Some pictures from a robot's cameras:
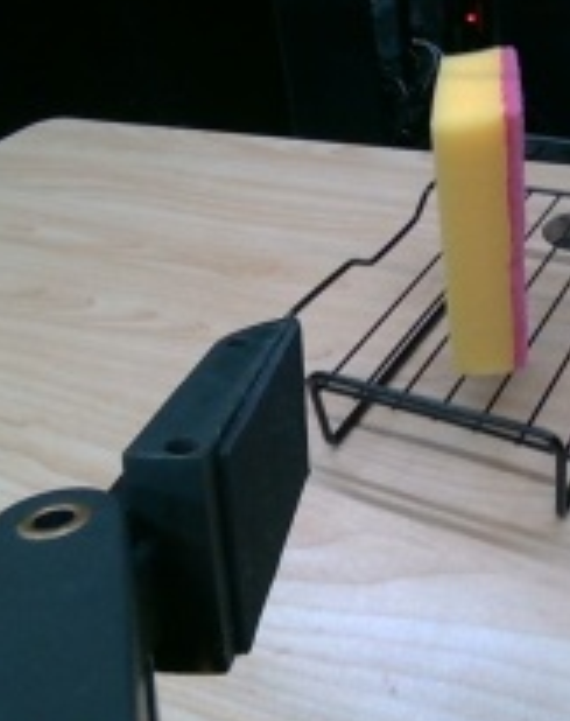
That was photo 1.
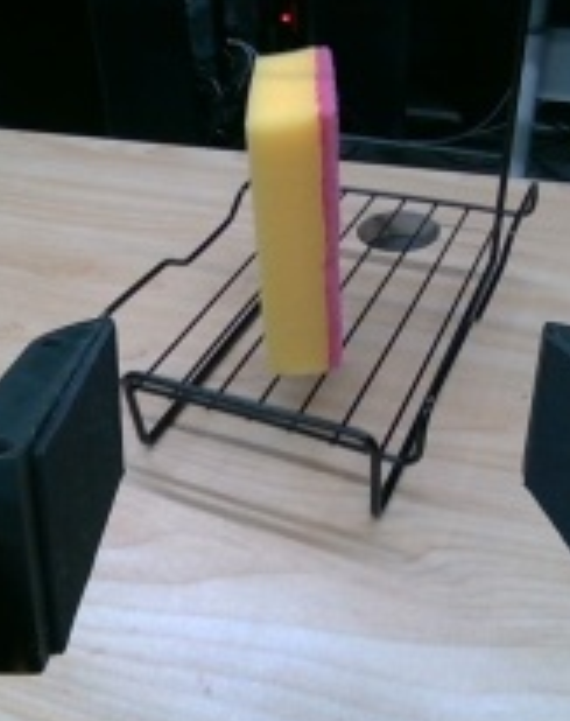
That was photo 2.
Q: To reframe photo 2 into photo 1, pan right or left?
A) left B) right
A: A
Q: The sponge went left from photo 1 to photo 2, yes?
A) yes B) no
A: A
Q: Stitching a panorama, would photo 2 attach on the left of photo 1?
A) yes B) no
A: B
